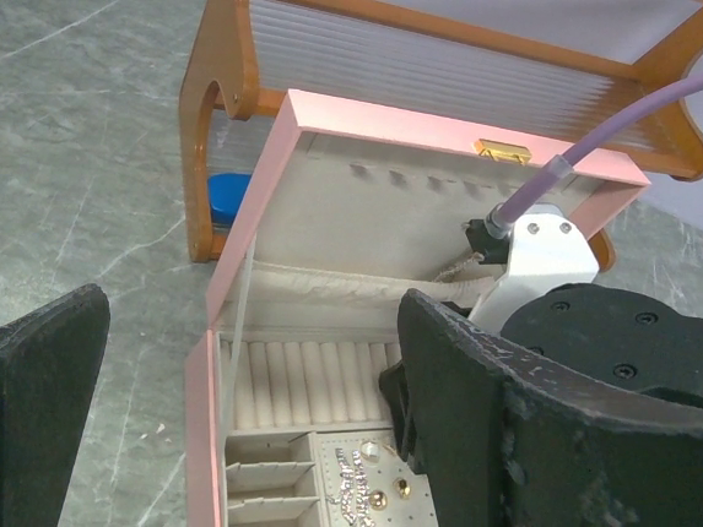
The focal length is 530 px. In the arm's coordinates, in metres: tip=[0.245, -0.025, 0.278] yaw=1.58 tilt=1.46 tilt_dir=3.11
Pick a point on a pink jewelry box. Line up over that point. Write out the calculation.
Pink jewelry box: at (373, 180)
Going straight down, the gripper lands at: (122, 456)
Error right in the picture ~ 0.091 m
Error up in the picture ~ 0.119 m
Picture right, in the arm's axes = (cos(yaw), sin(yaw)) = (cos(1.58), sin(1.58)) = (-0.009, 1.000)
Picture up, in the arm's axes = (-sin(yaw), cos(yaw)) = (-1.000, -0.009)
Move = error right * picture right + error up * picture up = 0.091 * (-0.009, 1.000) + 0.119 * (-1.000, -0.009) = (-0.120, 0.090) m
Target = tip + move = (0.245, -0.025) + (-0.120, 0.090) = (0.125, 0.065) m
Distance to move = sqrt((-0.120)**2 + 0.090**2) = 0.150 m
Already lined up (within 0.02 m)? 0.150 >= 0.02, so no
